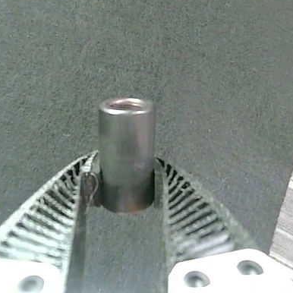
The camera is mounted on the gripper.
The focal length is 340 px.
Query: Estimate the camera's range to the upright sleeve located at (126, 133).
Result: 11cm
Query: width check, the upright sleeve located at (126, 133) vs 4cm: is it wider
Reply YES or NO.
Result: NO
